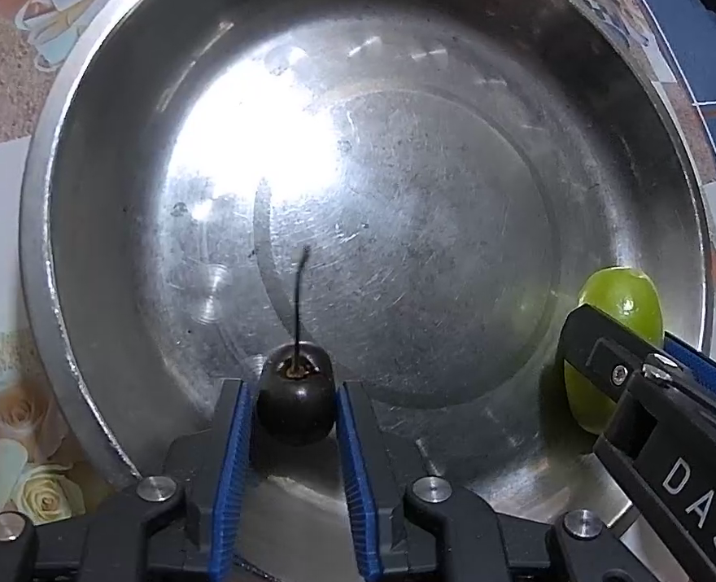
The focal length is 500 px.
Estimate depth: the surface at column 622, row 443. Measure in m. Around 0.077 m.
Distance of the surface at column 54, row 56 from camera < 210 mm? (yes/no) yes
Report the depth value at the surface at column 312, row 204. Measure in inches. The camera is 6.0 in from the surface at column 312, row 204.
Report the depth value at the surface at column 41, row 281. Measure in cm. Roughly 9.5 cm.
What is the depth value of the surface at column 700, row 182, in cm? Approximately 22.2 cm.
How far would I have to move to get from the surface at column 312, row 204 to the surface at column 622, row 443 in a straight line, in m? The distance is about 0.111 m.
